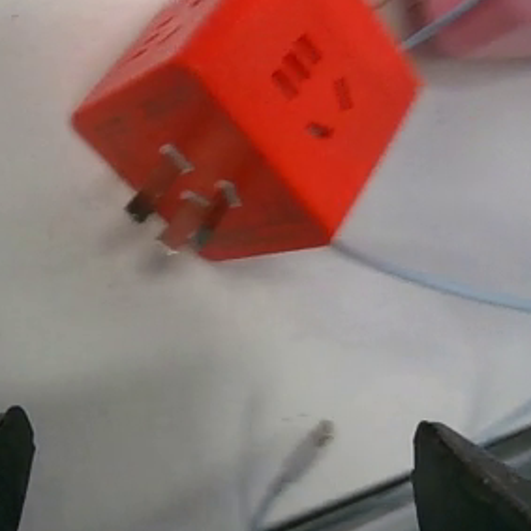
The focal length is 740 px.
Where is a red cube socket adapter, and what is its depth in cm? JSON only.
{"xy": [254, 107], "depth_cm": 16.3}
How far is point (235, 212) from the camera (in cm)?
19.2
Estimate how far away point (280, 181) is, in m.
0.170
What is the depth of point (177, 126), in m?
0.173
